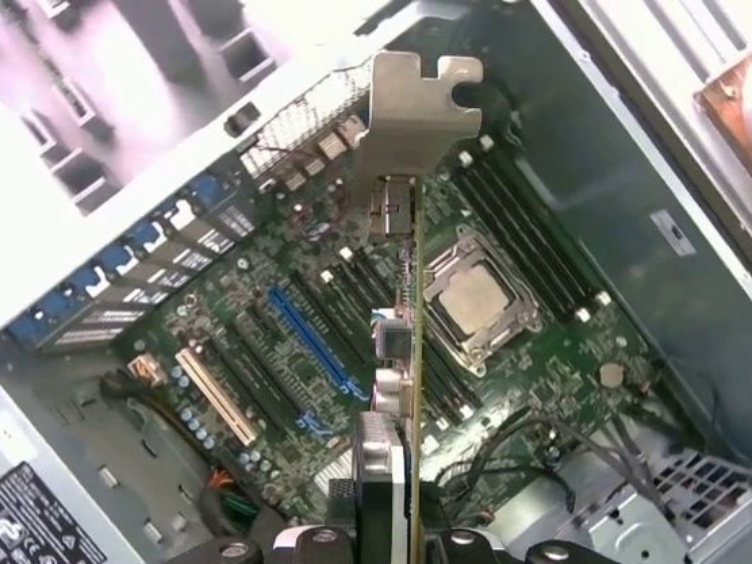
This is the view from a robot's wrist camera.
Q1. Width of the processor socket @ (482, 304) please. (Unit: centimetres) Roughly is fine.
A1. I'd estimate 8 cm.

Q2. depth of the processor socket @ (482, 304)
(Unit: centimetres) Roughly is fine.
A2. It's 40 cm away.

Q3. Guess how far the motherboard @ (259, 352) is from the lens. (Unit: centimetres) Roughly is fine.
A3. I'd estimate 41 cm.

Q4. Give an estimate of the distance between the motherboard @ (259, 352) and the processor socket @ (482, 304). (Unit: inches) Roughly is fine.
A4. 7 in or so.

